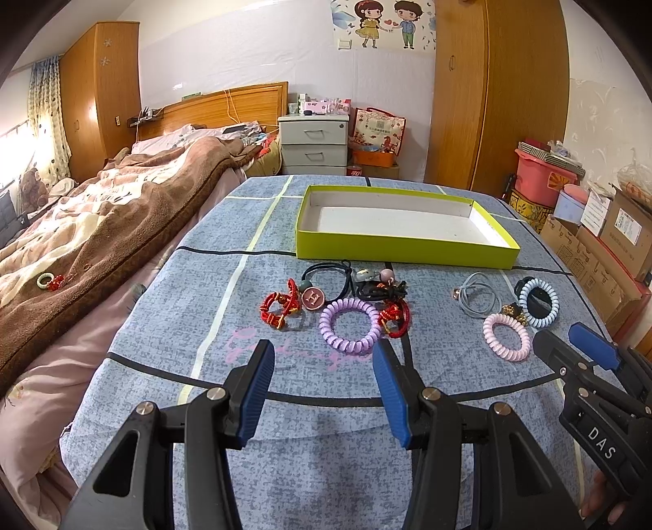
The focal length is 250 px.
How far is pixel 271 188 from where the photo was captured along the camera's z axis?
0.436 meters

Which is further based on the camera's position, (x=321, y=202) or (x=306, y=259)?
(x=321, y=202)

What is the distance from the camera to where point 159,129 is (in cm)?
151.5

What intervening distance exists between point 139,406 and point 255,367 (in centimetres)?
4.9

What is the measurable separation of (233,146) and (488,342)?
1.409 metres

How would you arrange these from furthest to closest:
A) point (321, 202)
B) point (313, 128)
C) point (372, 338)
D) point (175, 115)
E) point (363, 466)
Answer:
1. point (175, 115)
2. point (313, 128)
3. point (321, 202)
4. point (372, 338)
5. point (363, 466)

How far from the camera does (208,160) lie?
2.392 ft

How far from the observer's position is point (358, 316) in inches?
8.24

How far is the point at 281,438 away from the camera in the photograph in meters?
0.128

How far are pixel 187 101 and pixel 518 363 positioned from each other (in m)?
2.304

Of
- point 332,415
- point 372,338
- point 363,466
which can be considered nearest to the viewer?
point 363,466

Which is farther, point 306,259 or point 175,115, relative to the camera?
point 175,115

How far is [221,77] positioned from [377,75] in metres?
1.179

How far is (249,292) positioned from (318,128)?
129.1 centimetres

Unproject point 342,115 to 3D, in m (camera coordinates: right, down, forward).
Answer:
(0.119, -0.944, 1.212)

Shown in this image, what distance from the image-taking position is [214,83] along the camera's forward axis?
1375mm

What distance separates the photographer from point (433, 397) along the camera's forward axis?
7.3 cm

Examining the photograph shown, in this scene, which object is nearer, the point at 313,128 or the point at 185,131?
the point at 313,128

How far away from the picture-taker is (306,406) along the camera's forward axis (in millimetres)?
146

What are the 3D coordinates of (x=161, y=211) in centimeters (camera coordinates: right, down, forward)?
(-40.6, -17.6, 52.5)

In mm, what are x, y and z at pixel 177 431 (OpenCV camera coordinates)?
(-47, 49, 61)

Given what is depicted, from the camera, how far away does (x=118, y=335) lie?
0.172 m

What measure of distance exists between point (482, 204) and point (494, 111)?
2.622ft
